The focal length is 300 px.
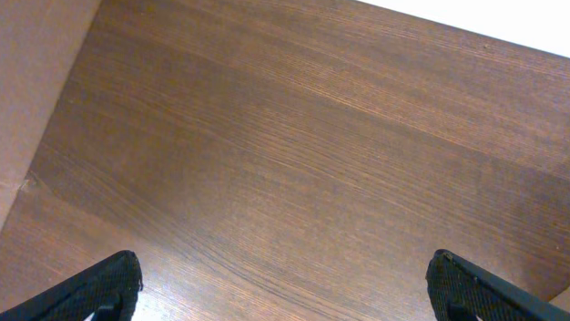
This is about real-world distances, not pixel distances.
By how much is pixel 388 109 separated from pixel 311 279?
244 millimetres

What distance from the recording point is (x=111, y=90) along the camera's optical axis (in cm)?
45.5

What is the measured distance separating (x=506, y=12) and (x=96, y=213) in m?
0.60

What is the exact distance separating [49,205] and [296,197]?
1.249 feet

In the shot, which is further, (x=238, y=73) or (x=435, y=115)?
(x=238, y=73)

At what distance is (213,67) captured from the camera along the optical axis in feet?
1.43

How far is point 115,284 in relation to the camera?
0.268ft

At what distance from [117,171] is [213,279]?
21.4 centimetres

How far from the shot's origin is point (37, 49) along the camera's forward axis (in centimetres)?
42.1

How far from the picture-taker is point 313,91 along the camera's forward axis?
1.342 ft

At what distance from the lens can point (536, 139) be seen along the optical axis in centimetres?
36.1

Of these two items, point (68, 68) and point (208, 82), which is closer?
point (208, 82)

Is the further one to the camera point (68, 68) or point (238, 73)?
point (68, 68)

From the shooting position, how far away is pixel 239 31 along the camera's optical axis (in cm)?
43.4

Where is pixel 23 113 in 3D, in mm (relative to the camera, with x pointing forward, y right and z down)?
(431, -383, -69)

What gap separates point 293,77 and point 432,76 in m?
0.18

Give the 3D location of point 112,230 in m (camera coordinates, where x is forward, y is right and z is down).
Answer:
(0.432, -0.252, 0.102)

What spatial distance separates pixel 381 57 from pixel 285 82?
0.441 ft

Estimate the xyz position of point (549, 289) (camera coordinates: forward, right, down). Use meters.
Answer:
(0.343, 0.312, 0.152)

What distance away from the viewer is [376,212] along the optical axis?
1.247ft

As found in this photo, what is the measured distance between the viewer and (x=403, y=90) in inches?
15.41
